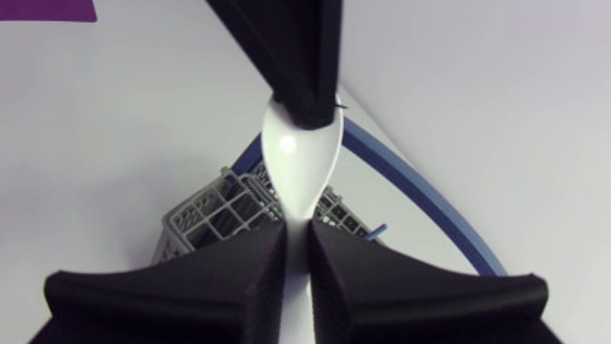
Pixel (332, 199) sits 30.0 centimeters from the camera.
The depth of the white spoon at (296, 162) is 11.0 centimeters.
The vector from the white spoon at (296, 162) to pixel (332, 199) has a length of 19.4 centimeters.
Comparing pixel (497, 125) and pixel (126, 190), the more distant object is pixel (497, 125).
